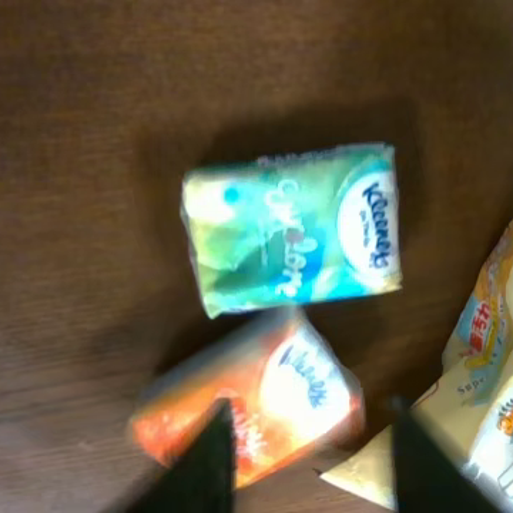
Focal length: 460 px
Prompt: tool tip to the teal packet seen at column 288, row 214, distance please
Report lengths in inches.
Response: 3.2 inches

